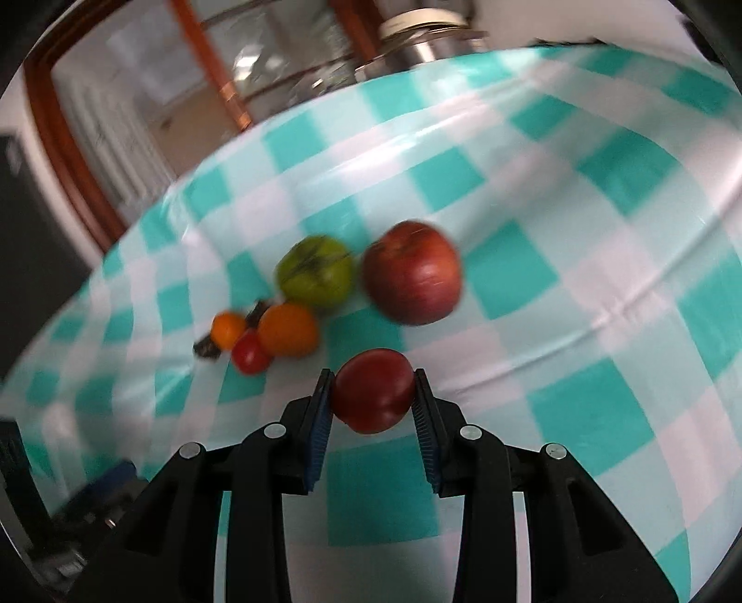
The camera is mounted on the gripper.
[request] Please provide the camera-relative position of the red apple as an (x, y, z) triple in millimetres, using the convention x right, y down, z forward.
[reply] [21, -19, 160]
